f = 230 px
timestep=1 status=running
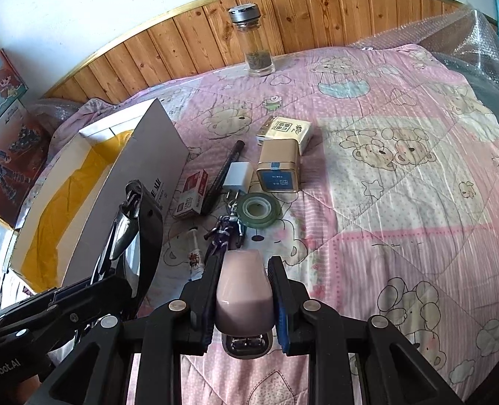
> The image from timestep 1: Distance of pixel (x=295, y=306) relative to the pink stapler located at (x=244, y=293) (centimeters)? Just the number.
2.1
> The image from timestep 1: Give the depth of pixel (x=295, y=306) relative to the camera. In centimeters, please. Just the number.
7.7
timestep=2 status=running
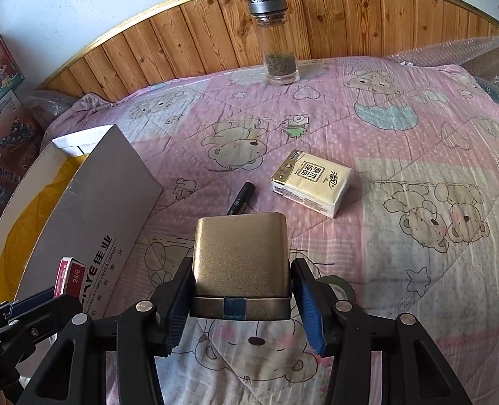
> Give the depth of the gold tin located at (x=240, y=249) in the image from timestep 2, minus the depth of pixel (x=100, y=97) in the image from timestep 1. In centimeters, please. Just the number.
-55.1
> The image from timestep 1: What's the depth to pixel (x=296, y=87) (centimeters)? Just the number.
42.3
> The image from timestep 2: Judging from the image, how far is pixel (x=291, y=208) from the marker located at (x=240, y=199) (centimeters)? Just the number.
5.6
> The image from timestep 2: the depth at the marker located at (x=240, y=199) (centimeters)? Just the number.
24.6
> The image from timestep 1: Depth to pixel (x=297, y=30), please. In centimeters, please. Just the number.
48.5
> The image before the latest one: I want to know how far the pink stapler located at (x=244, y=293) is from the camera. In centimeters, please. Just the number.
8.5
